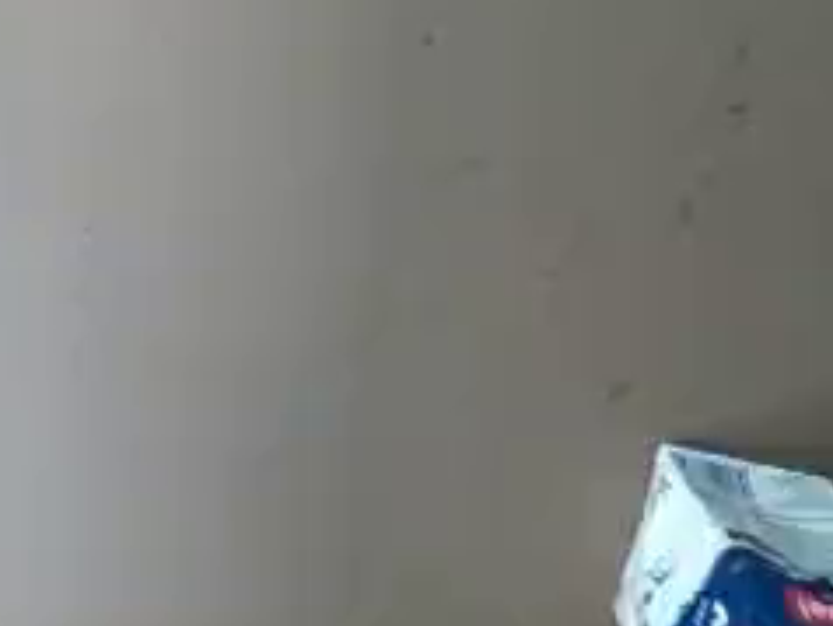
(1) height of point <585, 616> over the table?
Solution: 0.0 cm.
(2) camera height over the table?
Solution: 54.6 cm.
